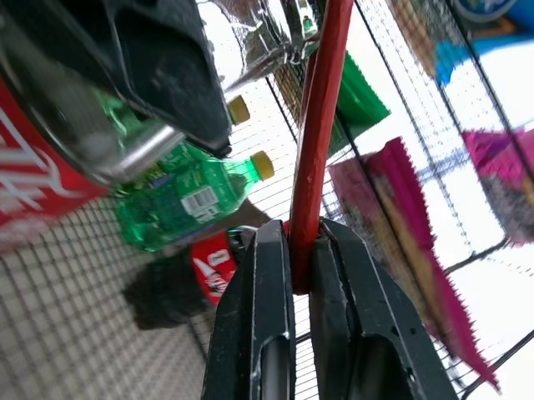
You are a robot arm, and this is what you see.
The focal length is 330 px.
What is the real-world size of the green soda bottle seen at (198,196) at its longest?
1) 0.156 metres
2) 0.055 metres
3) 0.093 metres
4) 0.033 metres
1
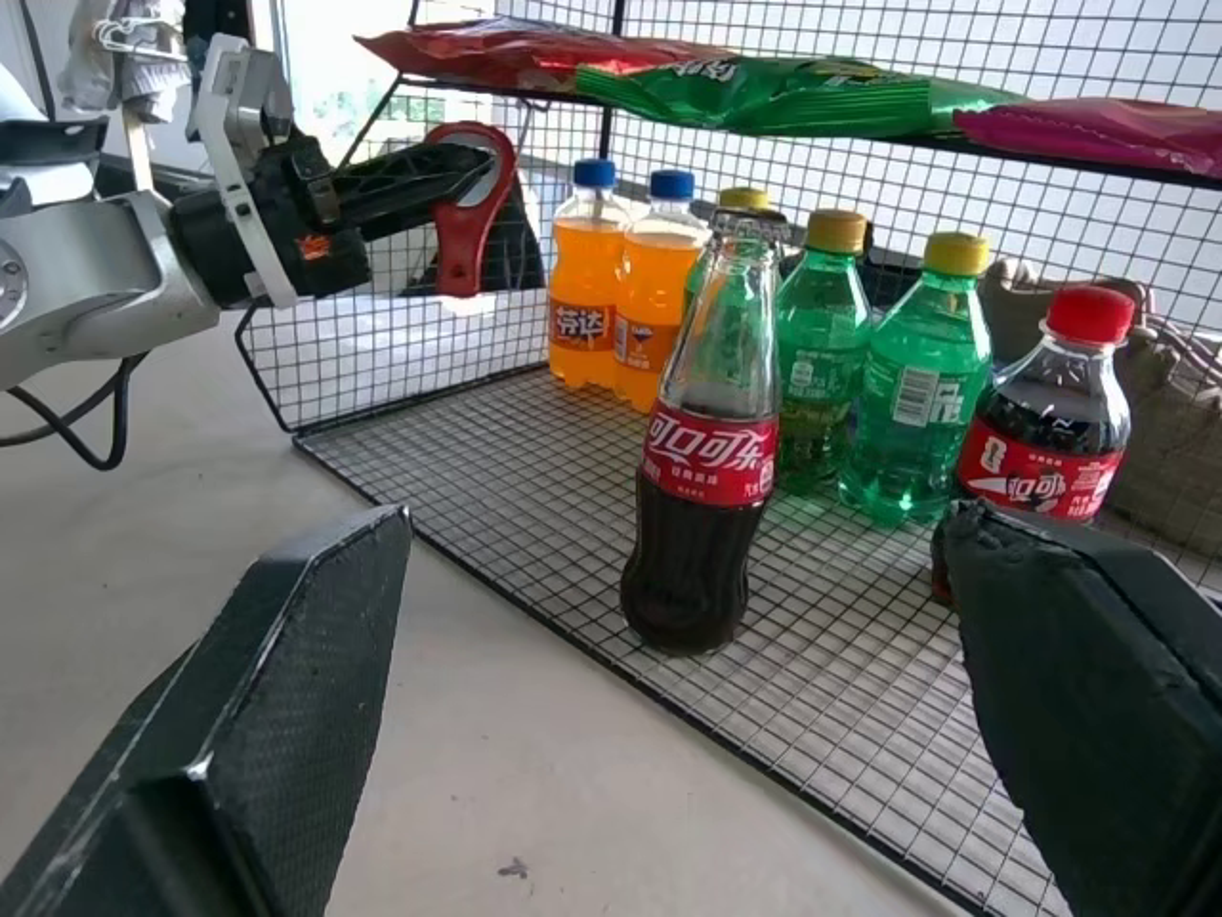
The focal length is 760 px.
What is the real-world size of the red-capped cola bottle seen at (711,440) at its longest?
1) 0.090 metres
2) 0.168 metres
2
